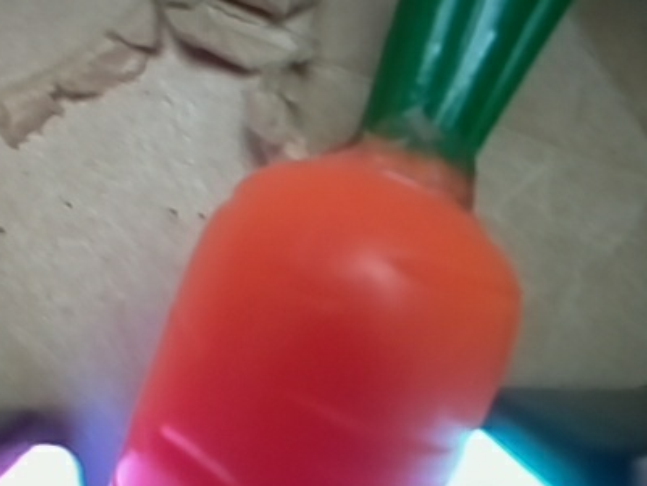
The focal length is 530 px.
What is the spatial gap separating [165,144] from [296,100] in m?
0.02

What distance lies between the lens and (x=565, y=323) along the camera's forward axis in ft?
0.25

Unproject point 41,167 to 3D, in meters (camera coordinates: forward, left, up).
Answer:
(0.061, 0.034, 0.009)

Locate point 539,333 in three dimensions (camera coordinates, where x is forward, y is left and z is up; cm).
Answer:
(7.7, -2.9, -1.2)

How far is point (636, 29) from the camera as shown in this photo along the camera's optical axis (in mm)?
80

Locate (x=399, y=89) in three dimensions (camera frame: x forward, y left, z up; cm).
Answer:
(6.4, -0.9, 1.8)

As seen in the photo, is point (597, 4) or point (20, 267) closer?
point (20, 267)

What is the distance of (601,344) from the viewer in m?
0.08

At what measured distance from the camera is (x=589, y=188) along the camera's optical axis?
0.08 metres

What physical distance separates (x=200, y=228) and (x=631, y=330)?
0.200 ft

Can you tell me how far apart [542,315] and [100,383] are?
59 millimetres

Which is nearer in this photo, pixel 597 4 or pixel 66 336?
pixel 66 336

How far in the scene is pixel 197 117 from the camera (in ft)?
0.22

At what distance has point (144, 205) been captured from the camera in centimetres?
6.4

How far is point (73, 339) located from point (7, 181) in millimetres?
21

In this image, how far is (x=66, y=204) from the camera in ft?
0.20

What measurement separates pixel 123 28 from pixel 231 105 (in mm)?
17

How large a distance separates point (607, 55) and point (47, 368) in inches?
3.42

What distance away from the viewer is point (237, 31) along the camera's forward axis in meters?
0.07

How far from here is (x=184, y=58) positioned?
0.07m
